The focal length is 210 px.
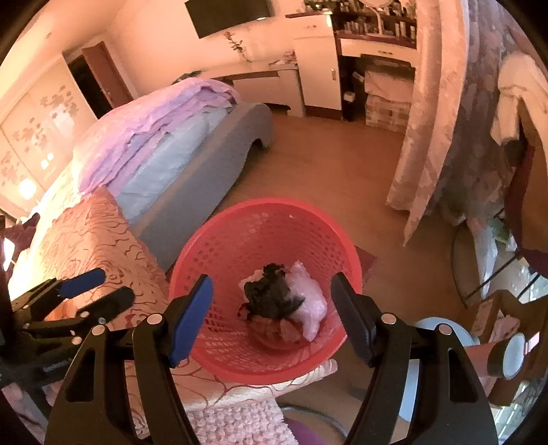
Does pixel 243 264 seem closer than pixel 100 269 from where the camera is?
No

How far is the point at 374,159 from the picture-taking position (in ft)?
3.293

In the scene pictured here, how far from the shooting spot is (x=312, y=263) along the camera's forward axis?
287 millimetres

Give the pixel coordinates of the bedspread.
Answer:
(65, 246)

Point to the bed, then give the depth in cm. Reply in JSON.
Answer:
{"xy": [194, 165], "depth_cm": 85.8}

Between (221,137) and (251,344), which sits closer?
(251,344)

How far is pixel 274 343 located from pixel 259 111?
1099 mm

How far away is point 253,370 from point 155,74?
381.4cm

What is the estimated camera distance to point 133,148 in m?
0.683

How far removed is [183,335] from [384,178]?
1061 mm

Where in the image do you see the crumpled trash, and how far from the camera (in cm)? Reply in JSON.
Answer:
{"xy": [281, 297], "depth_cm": 25.6}

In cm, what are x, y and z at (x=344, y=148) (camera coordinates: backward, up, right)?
(-110.0, 44.2, 41.0)

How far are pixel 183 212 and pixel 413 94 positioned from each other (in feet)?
3.132

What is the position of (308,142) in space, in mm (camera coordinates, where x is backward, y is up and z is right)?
(-1191, 502, 214)

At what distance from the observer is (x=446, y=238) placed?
65.3 centimetres

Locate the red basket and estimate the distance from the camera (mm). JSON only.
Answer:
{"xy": [219, 239], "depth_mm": 265}

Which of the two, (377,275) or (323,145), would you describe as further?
(323,145)

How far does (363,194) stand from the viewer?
0.886 m

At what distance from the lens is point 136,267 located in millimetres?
272

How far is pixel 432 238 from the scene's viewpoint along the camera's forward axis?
675 millimetres

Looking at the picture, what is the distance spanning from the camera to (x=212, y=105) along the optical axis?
909 mm
